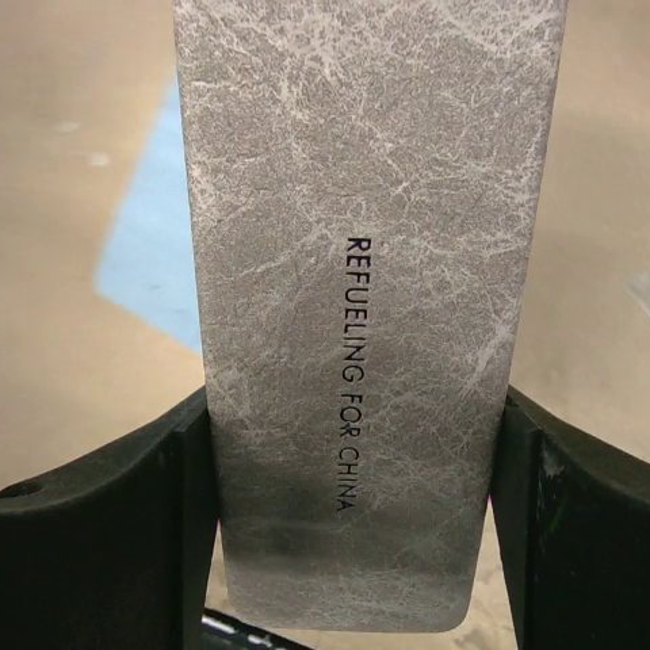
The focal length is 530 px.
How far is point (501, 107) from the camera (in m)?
0.089
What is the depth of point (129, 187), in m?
0.260
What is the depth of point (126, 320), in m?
0.277
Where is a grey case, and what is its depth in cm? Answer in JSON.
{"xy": [366, 136], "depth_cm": 9.1}
